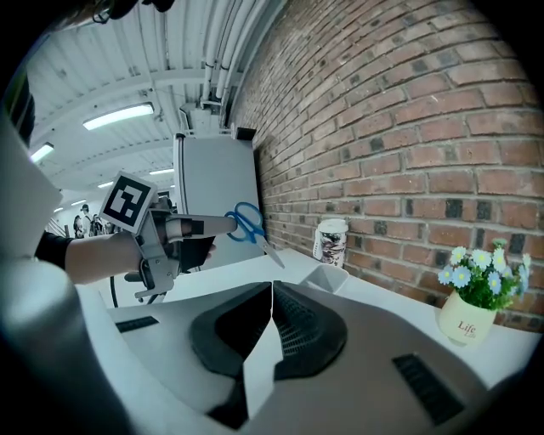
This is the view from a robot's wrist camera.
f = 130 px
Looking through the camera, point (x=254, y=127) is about 0.954 metres away.
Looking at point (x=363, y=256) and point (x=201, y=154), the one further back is point (x=201, y=154).
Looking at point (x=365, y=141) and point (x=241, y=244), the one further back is point (x=241, y=244).
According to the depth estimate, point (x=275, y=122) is 0.671 metres from the camera.
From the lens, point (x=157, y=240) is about 0.121 metres away.
